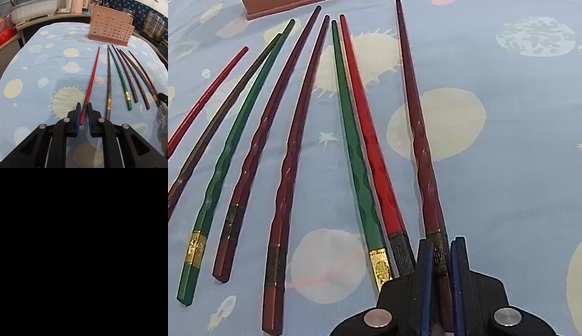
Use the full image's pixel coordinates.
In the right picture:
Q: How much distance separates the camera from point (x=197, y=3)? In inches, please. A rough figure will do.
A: 16in.
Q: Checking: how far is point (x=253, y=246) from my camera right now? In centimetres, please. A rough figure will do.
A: 16cm.
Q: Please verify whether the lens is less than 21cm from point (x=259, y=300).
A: Yes.
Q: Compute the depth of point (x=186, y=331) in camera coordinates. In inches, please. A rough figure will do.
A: 6in.
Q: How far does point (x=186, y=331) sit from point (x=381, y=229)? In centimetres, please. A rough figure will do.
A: 12cm.
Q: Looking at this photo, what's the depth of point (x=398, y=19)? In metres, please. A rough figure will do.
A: 0.24m.
